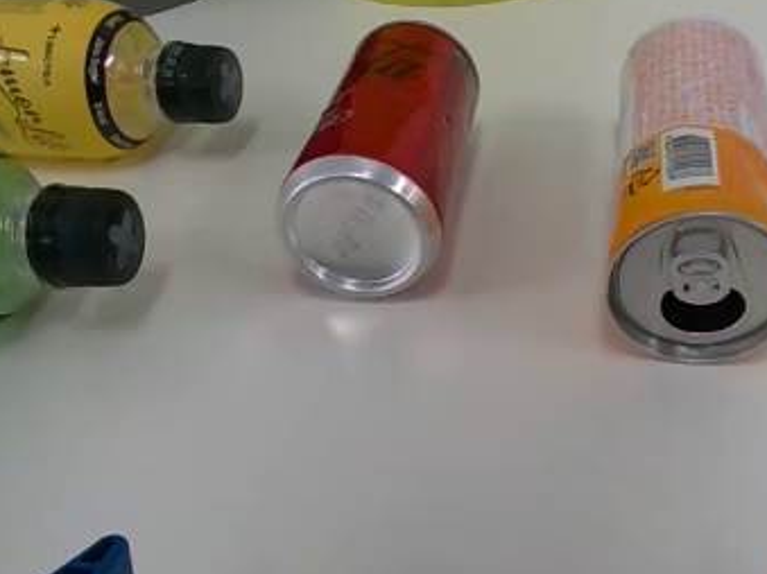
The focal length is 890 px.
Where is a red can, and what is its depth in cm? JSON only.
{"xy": [372, 195], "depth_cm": 25.9}
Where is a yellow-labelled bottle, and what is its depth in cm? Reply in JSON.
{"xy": [10, 75], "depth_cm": 33.1}
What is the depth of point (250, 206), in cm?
33.8
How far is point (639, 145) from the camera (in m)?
0.26
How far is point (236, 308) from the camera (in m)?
0.29
